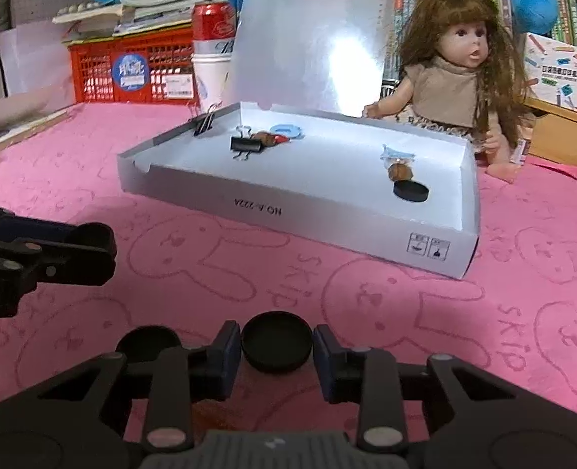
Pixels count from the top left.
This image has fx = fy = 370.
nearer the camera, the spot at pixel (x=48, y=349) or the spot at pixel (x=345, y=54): the spot at pixel (x=48, y=349)
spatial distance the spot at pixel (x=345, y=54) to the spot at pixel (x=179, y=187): 32.8 cm
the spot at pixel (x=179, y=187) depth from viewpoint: 28.9 cm
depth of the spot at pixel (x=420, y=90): 43.7 cm
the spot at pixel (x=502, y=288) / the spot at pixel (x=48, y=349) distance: 28.7 cm
